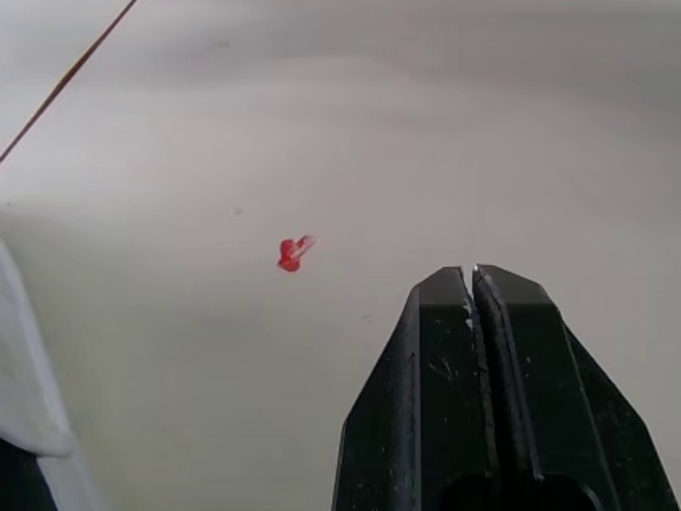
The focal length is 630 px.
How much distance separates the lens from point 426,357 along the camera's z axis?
0.068 m

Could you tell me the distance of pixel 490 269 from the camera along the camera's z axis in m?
0.085

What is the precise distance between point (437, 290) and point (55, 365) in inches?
5.77

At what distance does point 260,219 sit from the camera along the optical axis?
0.208m

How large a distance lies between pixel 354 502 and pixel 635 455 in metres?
0.028

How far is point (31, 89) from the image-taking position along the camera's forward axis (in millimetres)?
283

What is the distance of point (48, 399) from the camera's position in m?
0.173

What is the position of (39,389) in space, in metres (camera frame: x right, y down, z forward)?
(-0.077, 0.034, 0.172)

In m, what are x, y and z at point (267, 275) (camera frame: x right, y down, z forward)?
(-0.021, 0.006, 0.194)

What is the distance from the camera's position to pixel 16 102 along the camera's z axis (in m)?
0.279

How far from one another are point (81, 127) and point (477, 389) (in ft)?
0.773

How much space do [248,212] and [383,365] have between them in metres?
0.144

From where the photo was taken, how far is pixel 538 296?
2.99 inches

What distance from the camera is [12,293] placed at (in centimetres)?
19.7

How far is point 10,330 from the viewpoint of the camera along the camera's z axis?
0.178 m

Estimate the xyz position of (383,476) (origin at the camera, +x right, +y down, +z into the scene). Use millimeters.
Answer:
(4, 21, 61)

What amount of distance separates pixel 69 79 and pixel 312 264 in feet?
0.539
